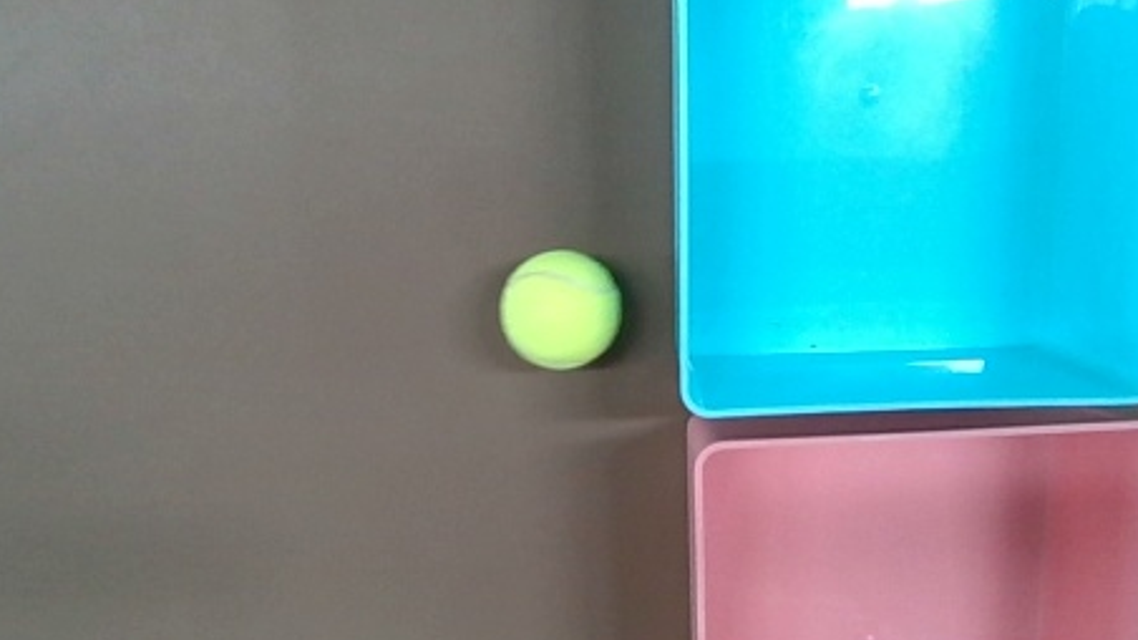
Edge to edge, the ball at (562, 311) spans 68 millimeters.
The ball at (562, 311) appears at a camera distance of 527 millimeters.
